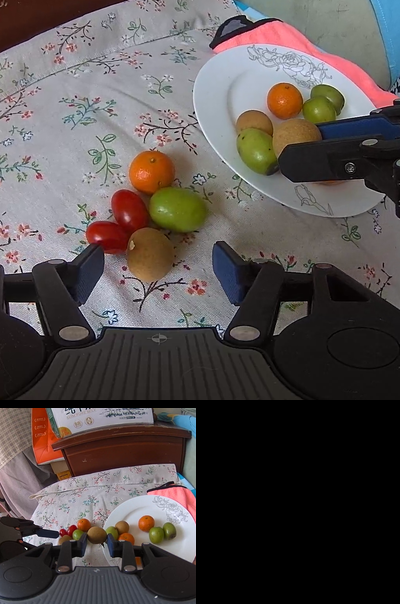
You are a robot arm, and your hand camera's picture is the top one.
How much is the width of the green fruit @ [177, 209]? A rough figure will do. 0.04 metres wide.
